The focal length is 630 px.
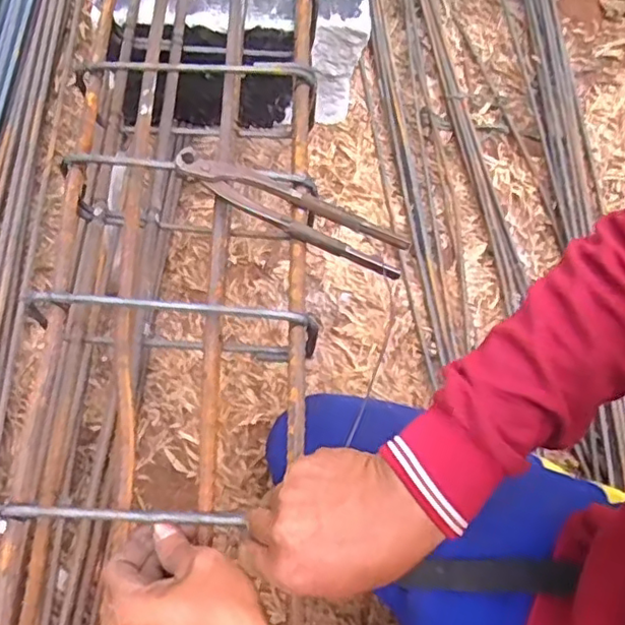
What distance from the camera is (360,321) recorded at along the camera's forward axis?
0.835m

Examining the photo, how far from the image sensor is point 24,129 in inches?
35.99

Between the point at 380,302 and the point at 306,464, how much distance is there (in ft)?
1.551

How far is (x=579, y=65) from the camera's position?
99.1 centimetres

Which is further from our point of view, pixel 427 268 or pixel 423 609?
pixel 427 268

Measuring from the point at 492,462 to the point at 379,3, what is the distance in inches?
36.52

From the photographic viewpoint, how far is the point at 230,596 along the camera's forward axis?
394 mm

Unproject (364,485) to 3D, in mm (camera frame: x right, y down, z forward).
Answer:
(30, 101, 378)

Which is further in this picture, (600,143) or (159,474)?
(600,143)

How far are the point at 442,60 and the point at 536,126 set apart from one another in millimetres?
193

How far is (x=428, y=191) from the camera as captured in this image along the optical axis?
0.934 meters

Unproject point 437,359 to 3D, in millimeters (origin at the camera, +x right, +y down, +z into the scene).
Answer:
(162, 60, 828)

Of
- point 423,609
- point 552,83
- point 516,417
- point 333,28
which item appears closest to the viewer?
point 516,417

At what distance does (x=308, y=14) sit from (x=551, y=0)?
592mm

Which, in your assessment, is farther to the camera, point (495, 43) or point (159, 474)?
point (495, 43)

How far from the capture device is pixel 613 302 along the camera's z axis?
1.182 ft

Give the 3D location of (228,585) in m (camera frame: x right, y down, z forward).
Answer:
(-0.052, 0.168, 0.399)

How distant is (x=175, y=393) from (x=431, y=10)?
0.759m

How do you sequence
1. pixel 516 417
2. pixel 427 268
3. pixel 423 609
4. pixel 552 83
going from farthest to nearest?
pixel 552 83 → pixel 427 268 → pixel 423 609 → pixel 516 417

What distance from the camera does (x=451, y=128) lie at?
99.0 centimetres

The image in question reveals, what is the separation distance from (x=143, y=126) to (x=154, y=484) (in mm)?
428

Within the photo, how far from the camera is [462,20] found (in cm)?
105.8

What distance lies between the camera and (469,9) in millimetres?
1058
